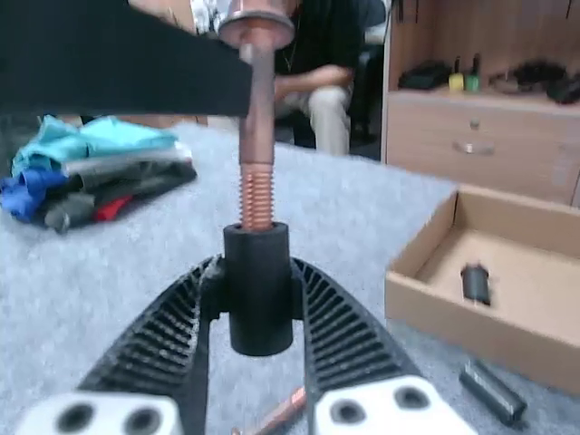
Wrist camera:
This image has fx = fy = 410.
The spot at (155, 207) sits 50.9 cm from the camera.
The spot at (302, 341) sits 30.2 cm from the camera.
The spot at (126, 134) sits 56.2 cm from the camera.
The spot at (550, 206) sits 35.4 cm from the camera.
